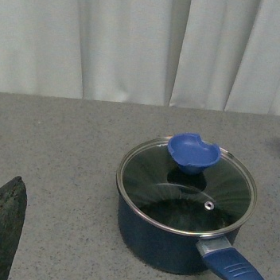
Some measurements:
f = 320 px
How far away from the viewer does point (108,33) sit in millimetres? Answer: Estimated at 634 mm.
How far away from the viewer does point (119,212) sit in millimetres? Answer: Estimated at 393 mm.
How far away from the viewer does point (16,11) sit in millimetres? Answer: Estimated at 609 mm.
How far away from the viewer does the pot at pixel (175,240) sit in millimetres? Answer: Estimated at 335 mm.
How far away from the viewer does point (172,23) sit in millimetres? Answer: Estimated at 617 mm.
